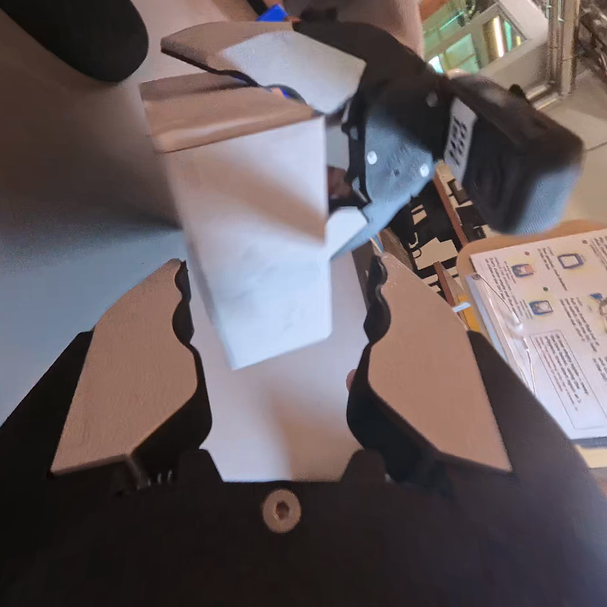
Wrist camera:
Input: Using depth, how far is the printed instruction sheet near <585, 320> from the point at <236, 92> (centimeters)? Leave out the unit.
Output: 57.6
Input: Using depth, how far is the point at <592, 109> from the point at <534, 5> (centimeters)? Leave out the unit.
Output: 160.6
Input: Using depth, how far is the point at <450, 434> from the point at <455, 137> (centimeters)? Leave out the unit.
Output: 16.7
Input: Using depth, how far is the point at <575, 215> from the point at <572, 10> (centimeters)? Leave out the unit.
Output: 212.3
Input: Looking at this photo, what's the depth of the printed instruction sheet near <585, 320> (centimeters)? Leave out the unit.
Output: 50.1
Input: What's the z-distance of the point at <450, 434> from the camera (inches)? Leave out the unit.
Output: 2.7
